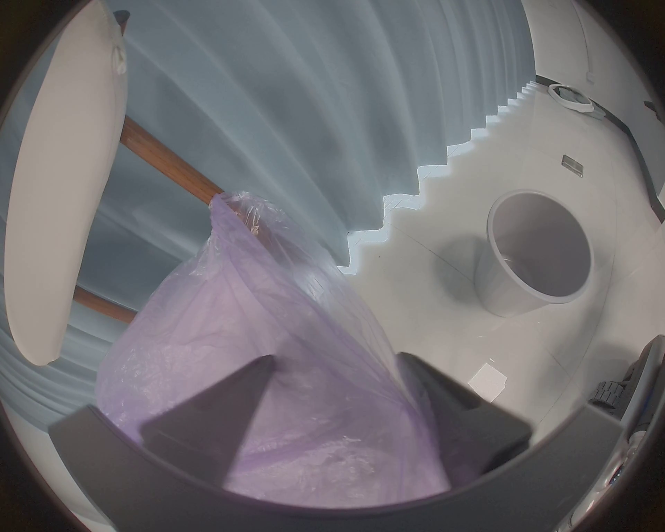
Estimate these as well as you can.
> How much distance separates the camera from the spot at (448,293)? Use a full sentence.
The depth of the spot at (448,293) is 439 millimeters.
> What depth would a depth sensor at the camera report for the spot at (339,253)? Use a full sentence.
The distance between the lens and the spot at (339,253) is 552 millimeters.
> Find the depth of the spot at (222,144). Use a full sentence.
Looking through the camera, the spot at (222,144) is about 235 millimeters away.
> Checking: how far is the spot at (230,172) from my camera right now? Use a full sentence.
In this image, the depth of the spot at (230,172) is roughly 296 millimeters.
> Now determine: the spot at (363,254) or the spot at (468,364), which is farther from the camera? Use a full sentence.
Of the spot at (363,254) and the spot at (468,364), the more distant from the viewpoint is the spot at (363,254).
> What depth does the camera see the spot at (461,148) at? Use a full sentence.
From where the picture was taken, the spot at (461,148) is about 609 millimeters away.
